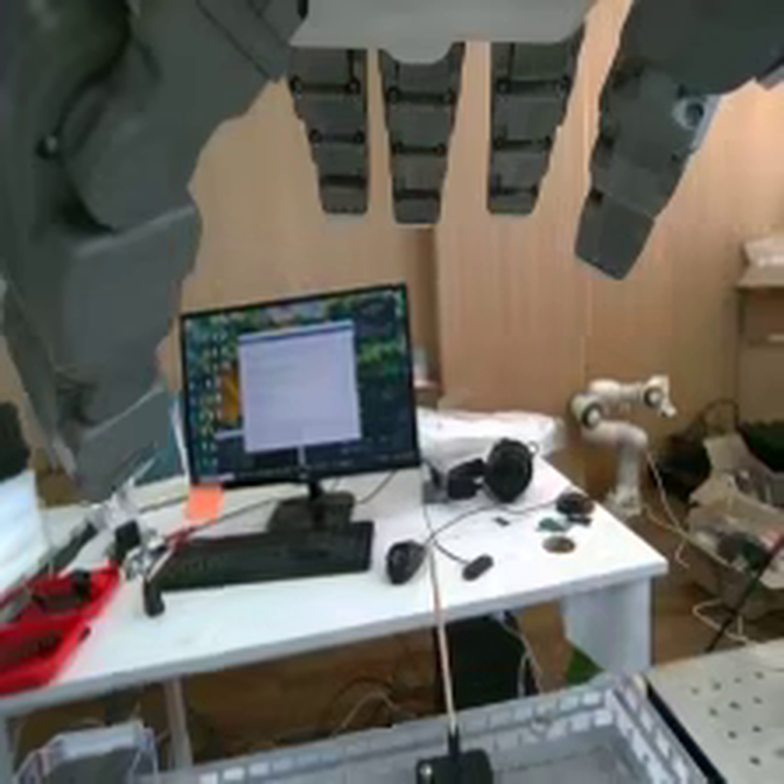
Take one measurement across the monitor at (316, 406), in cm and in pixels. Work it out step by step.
True size ≈ 53.9 cm
Opposite edges: (188, 416), (415, 400)
Size in pixels = √((415 - 188)² + (416 - 400)²) = 228 px
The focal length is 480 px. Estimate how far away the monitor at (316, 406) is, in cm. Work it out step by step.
Distance = focal length · true size / size in pixels = 480 · 53.9 / 228 = 113.5 cm
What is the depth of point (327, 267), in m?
2.731
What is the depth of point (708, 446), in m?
2.379
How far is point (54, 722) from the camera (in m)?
1.734
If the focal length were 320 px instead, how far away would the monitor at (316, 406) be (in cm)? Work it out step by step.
Distance = focal length · true size / size in pixels = 320 · 53.9 / 228 = 75.6 cm
